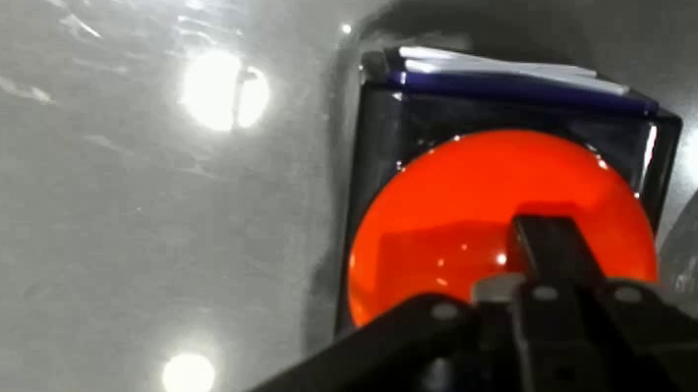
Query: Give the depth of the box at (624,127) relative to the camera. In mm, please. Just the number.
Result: 198
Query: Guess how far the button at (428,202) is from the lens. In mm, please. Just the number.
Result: 183
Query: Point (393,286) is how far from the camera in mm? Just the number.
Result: 186
